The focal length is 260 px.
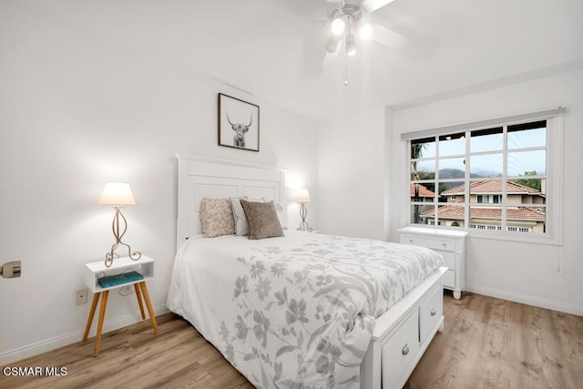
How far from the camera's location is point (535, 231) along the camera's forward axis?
291cm

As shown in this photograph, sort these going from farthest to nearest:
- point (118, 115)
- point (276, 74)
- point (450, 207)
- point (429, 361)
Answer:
point (450, 207)
point (276, 74)
point (118, 115)
point (429, 361)

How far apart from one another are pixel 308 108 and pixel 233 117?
127 cm

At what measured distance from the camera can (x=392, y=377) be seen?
4.60ft

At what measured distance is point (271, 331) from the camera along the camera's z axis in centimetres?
149

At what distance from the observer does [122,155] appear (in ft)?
7.63

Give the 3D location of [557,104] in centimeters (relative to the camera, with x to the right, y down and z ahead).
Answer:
(284, -96, 274)

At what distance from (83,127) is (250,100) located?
6.04 feet

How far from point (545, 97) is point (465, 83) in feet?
2.68

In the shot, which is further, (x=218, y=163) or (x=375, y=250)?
(x=218, y=163)

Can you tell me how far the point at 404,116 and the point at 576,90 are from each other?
1.72 metres

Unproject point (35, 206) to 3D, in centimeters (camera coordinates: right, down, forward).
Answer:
(-191, 9, 192)

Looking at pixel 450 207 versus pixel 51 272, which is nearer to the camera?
pixel 51 272

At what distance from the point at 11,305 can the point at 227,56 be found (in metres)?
2.63

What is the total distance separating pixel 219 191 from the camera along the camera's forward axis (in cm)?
292

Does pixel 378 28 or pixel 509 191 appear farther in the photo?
pixel 509 191

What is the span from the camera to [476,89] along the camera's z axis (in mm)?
3131

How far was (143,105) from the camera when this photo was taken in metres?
2.46

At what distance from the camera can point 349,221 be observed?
13.5 feet

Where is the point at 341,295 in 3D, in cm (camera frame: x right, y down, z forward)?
(25, 51, 129)

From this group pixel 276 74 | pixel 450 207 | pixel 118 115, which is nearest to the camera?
pixel 118 115

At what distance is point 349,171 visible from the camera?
162 inches

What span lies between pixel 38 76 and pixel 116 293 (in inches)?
72.7
